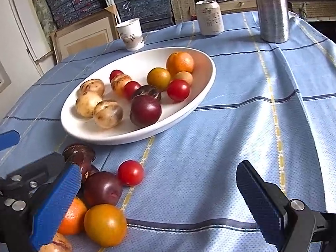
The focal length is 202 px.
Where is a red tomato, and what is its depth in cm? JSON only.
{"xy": [130, 172], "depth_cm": 19.1}
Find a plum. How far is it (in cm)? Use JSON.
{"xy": [102, 189], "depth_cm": 17.0}
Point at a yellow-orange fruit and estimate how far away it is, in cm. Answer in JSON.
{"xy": [105, 225], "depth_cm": 13.8}
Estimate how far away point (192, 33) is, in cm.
54.8
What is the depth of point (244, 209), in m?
0.143
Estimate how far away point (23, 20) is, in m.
1.245
